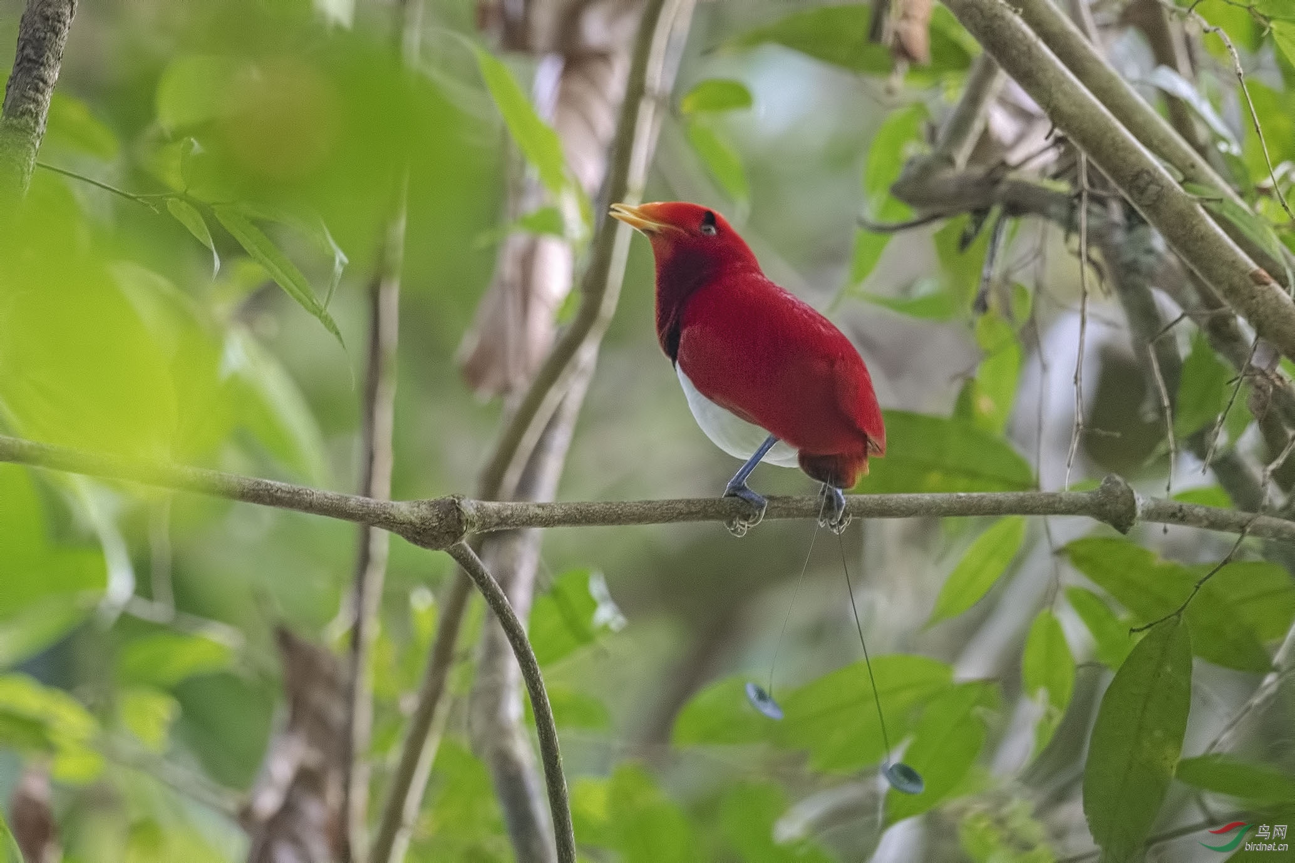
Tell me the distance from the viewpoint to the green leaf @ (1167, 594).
73.3 cm
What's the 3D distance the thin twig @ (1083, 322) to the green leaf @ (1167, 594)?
12.6 cm
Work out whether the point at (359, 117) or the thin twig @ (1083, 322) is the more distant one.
the thin twig @ (1083, 322)
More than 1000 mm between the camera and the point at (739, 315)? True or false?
false
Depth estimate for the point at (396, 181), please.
35.2 cm
